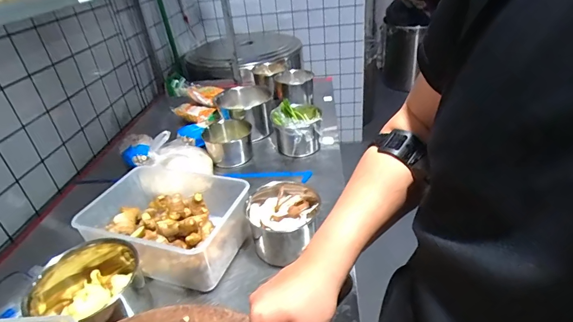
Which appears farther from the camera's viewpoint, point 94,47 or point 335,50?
point 335,50

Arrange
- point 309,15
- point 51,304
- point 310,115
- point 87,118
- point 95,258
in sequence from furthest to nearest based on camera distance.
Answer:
point 309,15 > point 87,118 > point 310,115 > point 95,258 > point 51,304

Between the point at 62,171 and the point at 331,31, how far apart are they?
5.500 feet

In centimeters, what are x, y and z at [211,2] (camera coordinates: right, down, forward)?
(-45.6, -96.8, 209.9)

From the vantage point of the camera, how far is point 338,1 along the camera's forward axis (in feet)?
6.740

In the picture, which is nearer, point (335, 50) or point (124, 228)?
point (124, 228)

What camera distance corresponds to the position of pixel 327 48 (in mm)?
2180

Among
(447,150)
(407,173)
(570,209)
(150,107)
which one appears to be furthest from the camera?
(150,107)

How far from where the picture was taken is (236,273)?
0.680 meters

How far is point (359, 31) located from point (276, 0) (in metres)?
0.536

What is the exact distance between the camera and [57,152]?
1037 millimetres

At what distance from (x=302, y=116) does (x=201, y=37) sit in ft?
4.538

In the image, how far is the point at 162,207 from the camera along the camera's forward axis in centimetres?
84.0

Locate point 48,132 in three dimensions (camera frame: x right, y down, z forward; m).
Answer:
(-0.691, -0.082, 1.005)

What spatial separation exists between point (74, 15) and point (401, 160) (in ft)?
3.805

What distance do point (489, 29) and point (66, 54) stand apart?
3.908ft

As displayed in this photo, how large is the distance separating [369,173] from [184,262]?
398 millimetres

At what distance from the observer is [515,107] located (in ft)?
0.657

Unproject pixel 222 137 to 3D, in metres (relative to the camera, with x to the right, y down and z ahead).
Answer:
(-0.204, -0.075, 1.102)

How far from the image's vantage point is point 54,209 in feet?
3.167

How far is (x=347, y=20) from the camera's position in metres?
2.095

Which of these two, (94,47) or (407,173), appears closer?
(407,173)

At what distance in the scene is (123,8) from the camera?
1.379m
